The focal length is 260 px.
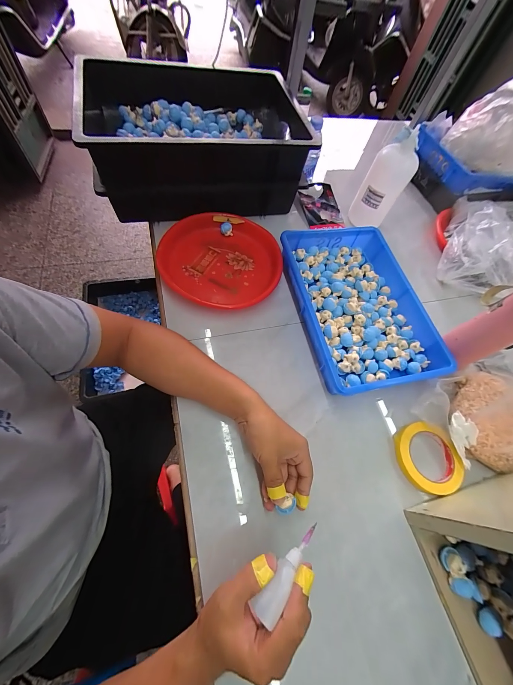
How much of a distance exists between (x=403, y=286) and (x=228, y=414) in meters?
0.45

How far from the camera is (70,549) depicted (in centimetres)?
35.6

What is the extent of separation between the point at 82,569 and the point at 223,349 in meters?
0.38

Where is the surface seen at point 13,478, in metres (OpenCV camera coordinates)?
(-0.243, 0.136, 0.260)

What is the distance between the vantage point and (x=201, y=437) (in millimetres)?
415

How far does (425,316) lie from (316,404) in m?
0.28

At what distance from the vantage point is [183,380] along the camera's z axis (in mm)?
390

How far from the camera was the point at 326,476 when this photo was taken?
0.41 metres

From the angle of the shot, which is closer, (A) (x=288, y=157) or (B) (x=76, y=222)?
(A) (x=288, y=157)

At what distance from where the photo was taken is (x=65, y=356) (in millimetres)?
326

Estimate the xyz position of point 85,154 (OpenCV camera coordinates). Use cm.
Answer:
(-104.1, -114.0, 158.0)

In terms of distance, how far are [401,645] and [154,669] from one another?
0.979 ft

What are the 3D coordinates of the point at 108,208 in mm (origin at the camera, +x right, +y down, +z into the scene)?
(-864, -777, 1513)

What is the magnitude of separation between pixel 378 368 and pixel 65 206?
182.4 cm

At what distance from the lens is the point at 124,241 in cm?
144.4

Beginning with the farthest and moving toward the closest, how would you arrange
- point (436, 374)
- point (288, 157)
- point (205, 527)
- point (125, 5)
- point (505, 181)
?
1. point (125, 5)
2. point (505, 181)
3. point (288, 157)
4. point (436, 374)
5. point (205, 527)

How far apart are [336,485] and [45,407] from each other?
1.404 ft

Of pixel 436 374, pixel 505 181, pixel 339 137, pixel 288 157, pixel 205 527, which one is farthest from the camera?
pixel 339 137

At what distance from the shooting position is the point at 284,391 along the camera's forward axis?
463 mm

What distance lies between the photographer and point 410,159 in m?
0.54

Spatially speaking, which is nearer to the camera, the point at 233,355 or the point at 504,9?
the point at 233,355

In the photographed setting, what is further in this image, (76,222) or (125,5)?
(125,5)

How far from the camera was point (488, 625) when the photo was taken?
33.4 centimetres
